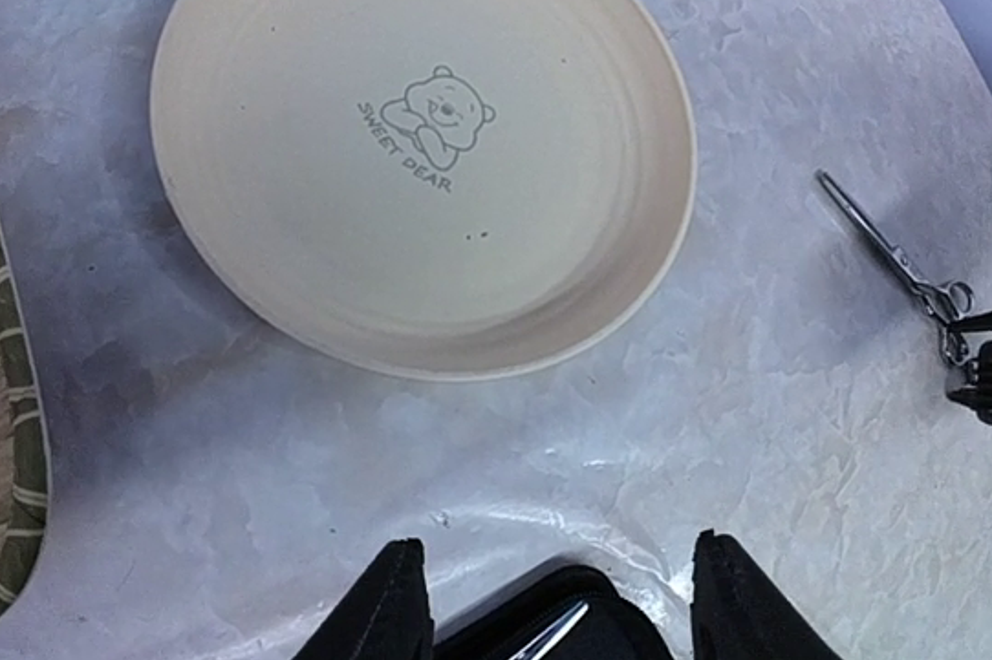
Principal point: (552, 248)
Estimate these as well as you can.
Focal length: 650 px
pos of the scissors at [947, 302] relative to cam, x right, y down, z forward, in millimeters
(240, 33, 343)

